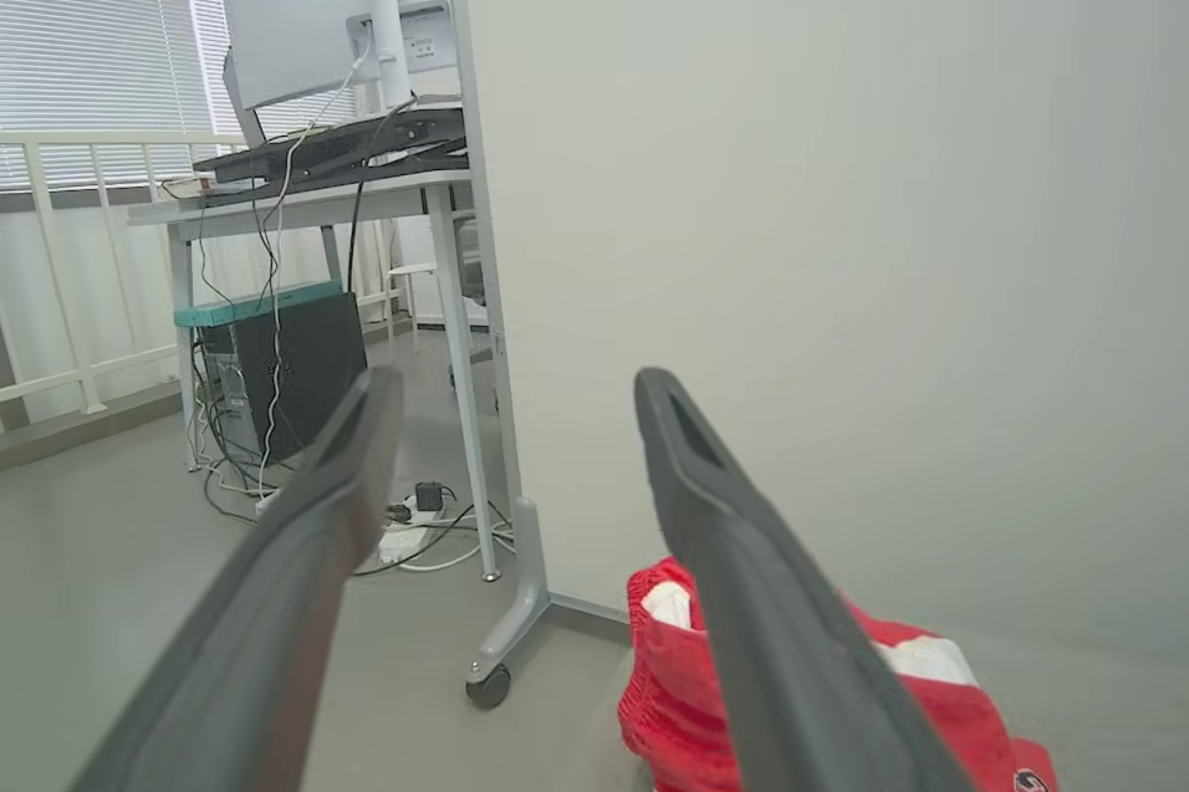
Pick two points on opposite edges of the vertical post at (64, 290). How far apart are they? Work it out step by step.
Real size ≈ 106.1 cm
Edge pixels: (27, 143), (95, 411)
Size in pixels = √((95 - 27)² + (411 - 143)²) = 276 px
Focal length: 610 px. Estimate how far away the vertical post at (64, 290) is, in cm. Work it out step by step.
Depth = focal length · real size / size in pixels = 610 · 106.1 / 276 = 234.5 cm
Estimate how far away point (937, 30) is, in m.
0.587
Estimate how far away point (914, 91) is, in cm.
61.0
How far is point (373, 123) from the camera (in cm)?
104.2
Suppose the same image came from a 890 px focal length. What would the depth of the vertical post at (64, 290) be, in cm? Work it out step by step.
Depth = focal length · real size / size in pixels = 890 · 106.1 / 276 = 342.1 cm
